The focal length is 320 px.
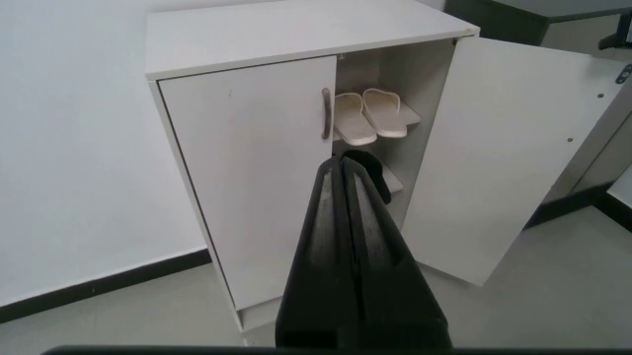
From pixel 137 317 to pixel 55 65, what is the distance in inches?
24.90

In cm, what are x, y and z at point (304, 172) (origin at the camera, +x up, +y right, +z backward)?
(1.6, -1.6, -52.2)

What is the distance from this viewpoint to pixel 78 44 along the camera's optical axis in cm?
52.3

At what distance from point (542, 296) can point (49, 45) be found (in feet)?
4.190

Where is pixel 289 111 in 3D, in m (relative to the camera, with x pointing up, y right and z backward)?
(0.095, -0.033, -0.438)

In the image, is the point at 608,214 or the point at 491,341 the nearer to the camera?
the point at 491,341

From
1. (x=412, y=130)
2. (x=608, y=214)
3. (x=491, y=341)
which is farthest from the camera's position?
(x=608, y=214)

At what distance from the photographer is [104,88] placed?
57.3 centimetres

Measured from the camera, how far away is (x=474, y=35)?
468 millimetres

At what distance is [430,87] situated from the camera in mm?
581

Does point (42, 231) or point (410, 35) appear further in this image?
point (42, 231)

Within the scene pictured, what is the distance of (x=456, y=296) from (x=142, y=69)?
37.18 inches

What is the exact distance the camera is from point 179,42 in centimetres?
40.3

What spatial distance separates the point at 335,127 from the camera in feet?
1.924

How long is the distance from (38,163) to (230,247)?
0.414 metres

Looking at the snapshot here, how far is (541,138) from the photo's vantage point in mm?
524

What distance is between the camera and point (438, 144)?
0.594 meters

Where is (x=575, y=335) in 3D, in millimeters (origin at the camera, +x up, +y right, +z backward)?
(-410, 696, -859)

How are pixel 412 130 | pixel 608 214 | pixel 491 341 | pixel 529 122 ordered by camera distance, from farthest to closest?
pixel 608 214 > pixel 491 341 > pixel 412 130 > pixel 529 122

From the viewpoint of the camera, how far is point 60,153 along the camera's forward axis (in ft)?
2.032

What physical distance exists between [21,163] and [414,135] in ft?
2.496

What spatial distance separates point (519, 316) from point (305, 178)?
779mm

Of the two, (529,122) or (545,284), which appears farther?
(545,284)
